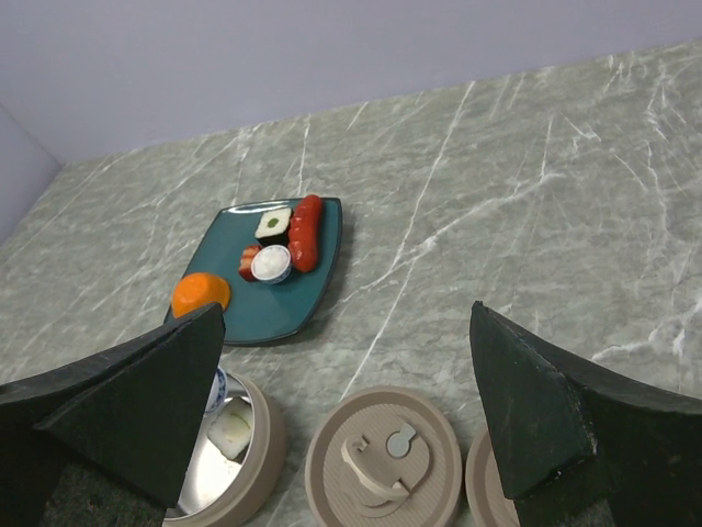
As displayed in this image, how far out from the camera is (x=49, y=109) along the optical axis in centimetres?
75.1

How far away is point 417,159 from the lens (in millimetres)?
514

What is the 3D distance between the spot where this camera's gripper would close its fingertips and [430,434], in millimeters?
201

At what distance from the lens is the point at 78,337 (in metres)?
0.518

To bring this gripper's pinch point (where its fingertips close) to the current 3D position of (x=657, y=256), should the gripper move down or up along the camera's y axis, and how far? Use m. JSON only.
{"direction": "up", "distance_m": 0.022}

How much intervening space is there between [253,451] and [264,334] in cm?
12.1

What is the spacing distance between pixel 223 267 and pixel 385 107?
0.312 meters

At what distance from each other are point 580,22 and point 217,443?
22.97 inches

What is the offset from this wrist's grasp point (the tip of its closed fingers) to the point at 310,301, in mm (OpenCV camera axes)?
(-41, 20, 262)

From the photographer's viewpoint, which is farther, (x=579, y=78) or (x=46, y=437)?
(x=579, y=78)

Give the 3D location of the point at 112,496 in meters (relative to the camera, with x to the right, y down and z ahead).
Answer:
(-0.049, 0.047, 0.085)

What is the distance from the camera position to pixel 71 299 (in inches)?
22.41

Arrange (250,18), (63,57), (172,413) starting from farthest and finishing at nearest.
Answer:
1. (63,57)
2. (250,18)
3. (172,413)

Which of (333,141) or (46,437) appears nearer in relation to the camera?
(46,437)

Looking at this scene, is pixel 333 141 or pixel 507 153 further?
pixel 333 141

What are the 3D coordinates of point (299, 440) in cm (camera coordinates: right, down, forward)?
(-4.9, 14.7, 35.3)

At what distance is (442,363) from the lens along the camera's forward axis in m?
0.354

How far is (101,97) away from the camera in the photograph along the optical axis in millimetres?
711

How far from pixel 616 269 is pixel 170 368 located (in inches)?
14.09

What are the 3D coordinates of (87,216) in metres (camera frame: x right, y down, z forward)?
(-0.438, -0.071, 0.688)

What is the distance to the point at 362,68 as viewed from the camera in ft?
1.938

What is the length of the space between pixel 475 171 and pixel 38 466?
459mm

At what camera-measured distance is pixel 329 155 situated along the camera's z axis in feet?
1.882

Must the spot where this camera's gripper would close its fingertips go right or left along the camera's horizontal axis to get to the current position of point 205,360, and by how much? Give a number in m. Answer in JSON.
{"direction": "left", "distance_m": 0.042}

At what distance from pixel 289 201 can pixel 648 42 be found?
0.461 m

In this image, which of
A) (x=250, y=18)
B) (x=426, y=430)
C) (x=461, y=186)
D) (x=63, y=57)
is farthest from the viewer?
(x=63, y=57)

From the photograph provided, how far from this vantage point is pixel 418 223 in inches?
17.84
